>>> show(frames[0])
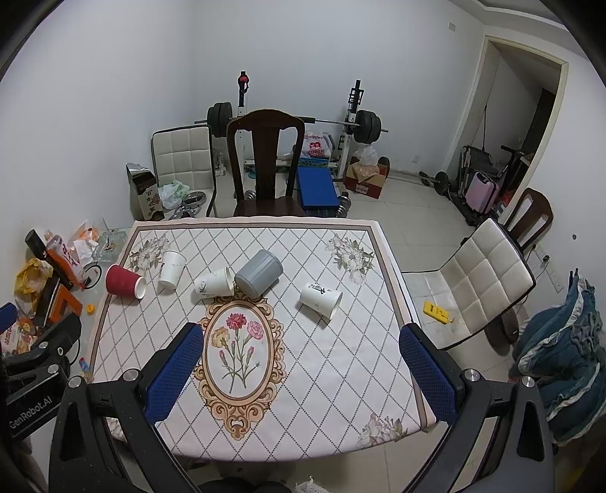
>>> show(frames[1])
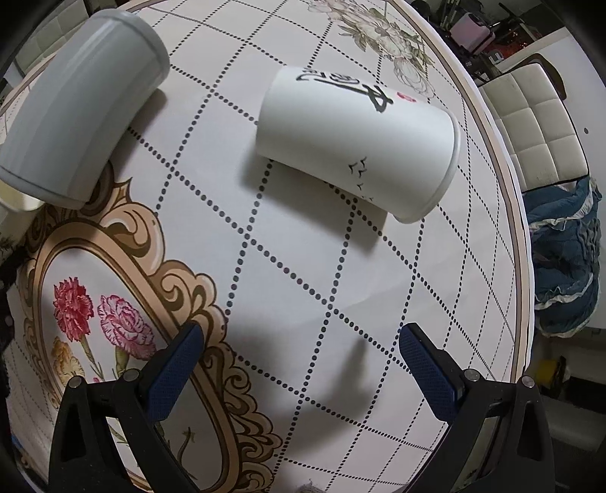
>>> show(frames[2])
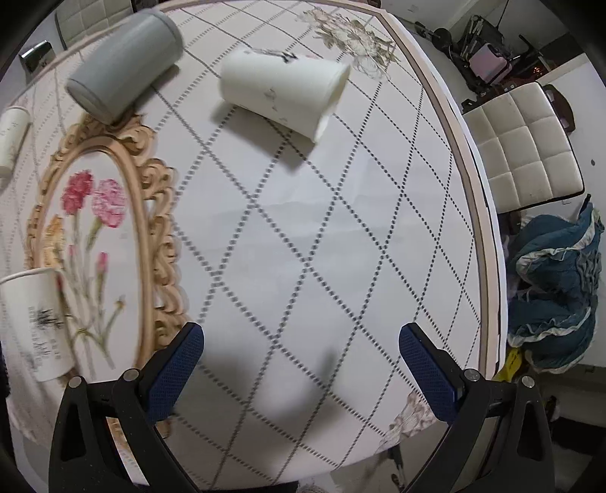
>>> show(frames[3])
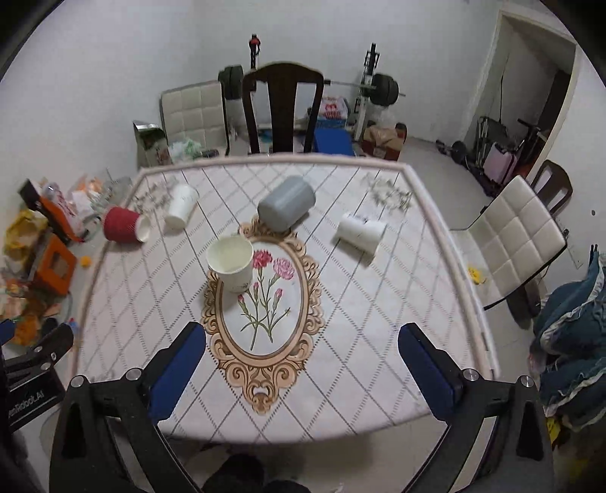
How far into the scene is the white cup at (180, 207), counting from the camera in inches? 17.9
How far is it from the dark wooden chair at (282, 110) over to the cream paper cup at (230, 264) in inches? 40.9
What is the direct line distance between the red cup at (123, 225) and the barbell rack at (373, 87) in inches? 82.2
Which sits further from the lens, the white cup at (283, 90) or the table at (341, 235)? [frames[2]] table
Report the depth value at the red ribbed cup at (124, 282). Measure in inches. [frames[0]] 19.0
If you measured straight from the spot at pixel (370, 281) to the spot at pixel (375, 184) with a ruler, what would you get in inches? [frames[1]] 2.6
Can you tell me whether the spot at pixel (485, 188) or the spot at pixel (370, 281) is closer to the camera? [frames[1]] spot at pixel (370, 281)
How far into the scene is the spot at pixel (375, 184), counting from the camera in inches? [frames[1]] 3.9
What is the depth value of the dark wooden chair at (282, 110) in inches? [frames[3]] 41.3
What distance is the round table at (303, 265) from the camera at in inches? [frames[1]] 5.3
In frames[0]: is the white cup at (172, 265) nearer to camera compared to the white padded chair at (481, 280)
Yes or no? Yes
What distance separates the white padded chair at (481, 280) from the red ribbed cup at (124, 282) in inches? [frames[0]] 52.8
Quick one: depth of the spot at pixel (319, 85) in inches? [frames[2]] 4.8
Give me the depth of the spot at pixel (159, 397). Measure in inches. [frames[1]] 2.4
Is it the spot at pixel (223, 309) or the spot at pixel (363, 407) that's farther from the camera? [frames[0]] spot at pixel (223, 309)
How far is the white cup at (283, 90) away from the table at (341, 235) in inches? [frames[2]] 4.6
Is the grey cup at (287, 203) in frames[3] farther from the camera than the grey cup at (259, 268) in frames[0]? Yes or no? No
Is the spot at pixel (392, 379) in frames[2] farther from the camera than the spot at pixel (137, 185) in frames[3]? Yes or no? No
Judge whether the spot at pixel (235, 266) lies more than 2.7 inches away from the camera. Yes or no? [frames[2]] Yes
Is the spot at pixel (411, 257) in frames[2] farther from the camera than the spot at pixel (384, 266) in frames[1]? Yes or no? Yes
